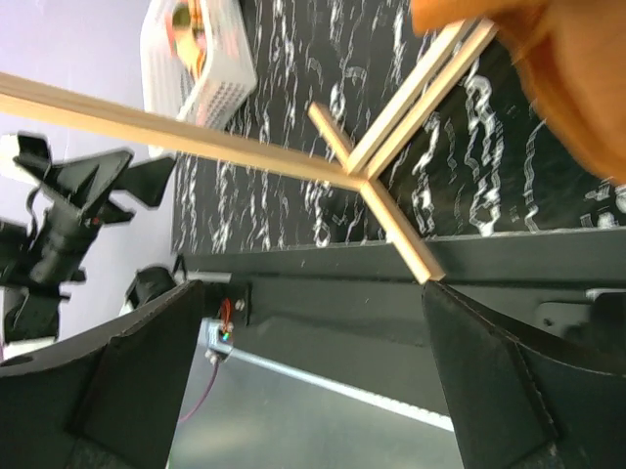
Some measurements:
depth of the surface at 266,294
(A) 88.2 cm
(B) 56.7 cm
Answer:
B
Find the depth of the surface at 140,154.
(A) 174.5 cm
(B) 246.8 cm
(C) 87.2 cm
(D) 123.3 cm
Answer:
C
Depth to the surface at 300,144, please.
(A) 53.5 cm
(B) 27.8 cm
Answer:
A
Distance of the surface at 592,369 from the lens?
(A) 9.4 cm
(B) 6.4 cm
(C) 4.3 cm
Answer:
B
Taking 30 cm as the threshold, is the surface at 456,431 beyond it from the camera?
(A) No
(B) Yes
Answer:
A
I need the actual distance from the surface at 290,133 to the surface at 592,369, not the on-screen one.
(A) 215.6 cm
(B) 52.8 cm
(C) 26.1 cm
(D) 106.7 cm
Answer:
B
